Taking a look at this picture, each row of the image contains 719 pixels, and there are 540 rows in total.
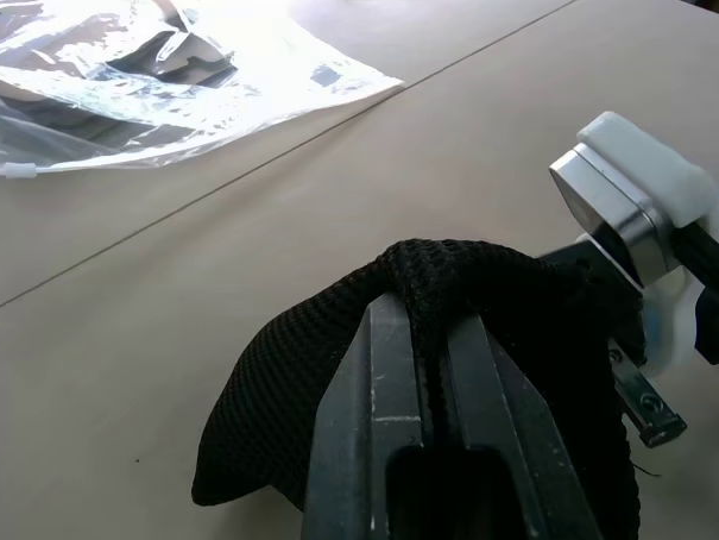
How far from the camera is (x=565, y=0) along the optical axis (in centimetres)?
49.4

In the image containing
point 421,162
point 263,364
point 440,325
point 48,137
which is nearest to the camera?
point 440,325

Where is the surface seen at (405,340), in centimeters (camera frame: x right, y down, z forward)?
(0.7, 1.1, 7.3)

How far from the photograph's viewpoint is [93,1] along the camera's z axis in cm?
31.4

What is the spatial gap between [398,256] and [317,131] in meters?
0.252

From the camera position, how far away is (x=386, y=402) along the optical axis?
0.063 meters

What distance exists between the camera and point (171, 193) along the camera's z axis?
277mm

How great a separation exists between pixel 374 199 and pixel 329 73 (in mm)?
132

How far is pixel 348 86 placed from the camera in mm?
353

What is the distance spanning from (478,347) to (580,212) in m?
0.094

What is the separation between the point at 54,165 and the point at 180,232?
0.071 meters

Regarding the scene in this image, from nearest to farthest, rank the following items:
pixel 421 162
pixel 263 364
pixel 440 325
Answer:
pixel 440 325 < pixel 263 364 < pixel 421 162

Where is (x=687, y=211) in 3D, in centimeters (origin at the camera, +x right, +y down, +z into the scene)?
(8.8, -1.6, 12.3)

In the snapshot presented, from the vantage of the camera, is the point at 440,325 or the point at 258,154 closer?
the point at 440,325

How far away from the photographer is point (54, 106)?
249 mm

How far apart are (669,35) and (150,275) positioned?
1.749ft

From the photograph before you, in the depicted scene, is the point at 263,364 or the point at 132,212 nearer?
the point at 263,364

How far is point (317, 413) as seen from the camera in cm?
6.3

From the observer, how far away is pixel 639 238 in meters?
0.127

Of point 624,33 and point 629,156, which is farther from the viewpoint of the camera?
point 624,33

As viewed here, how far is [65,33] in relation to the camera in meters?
0.289

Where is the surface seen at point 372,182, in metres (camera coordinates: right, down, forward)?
(0.008, -0.055, 0.297)

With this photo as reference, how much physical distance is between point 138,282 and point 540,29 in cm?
43.0
